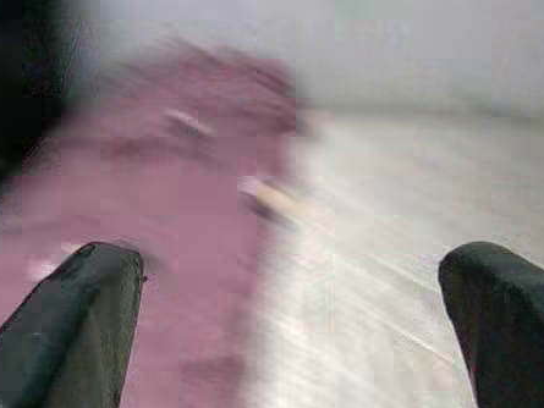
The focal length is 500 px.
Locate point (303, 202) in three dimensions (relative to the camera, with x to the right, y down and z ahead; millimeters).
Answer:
(52, -2, 832)

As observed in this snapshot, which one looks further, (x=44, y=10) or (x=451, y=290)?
(x=44, y=10)

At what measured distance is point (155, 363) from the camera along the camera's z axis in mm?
491

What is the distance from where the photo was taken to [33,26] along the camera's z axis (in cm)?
90.8

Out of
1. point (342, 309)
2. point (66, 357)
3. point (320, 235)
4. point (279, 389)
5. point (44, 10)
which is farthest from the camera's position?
point (44, 10)

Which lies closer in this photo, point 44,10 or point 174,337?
point 174,337

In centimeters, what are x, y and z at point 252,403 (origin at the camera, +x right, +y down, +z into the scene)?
(-1.8, 18.4, 45.2)

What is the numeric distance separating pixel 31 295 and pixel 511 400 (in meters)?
0.08

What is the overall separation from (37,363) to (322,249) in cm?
66.3

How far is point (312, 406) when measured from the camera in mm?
473

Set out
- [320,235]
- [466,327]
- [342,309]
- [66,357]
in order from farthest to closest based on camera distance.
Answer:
1. [320,235]
2. [342,309]
3. [466,327]
4. [66,357]

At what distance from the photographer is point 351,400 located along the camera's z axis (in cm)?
47.9

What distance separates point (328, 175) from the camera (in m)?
0.92

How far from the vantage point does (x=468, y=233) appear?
0.76 meters

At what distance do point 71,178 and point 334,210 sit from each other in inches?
17.78

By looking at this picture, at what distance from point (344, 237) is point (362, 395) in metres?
0.29

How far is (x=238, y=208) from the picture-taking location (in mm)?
767

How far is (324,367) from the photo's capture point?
516mm

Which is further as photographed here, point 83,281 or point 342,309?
point 342,309

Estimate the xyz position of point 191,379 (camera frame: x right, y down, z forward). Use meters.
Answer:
(-0.078, 0.169, 0.470)

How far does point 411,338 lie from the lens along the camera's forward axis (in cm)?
55.3
